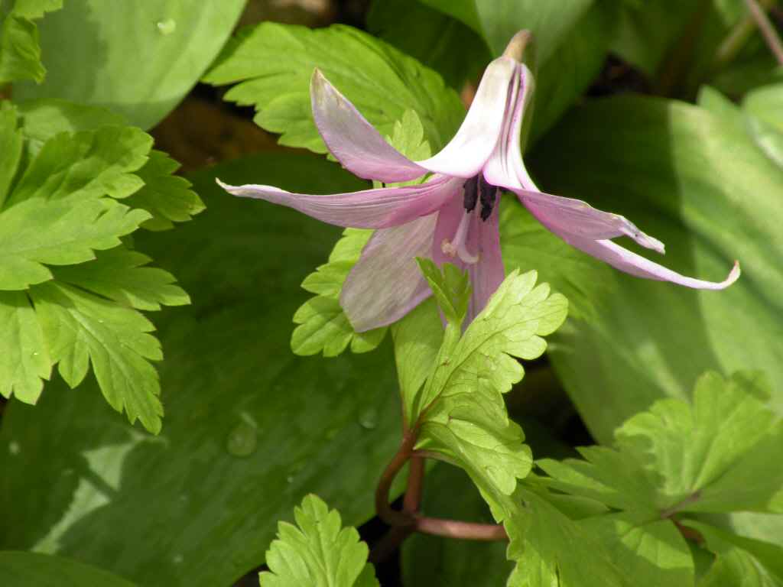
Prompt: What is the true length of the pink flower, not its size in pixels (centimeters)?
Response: 7.4 cm

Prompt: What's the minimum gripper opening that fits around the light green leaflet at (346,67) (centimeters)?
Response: 2.1 cm

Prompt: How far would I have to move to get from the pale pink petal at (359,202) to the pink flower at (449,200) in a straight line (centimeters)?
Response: 2.6 cm

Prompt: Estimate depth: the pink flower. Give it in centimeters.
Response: 20.2 cm

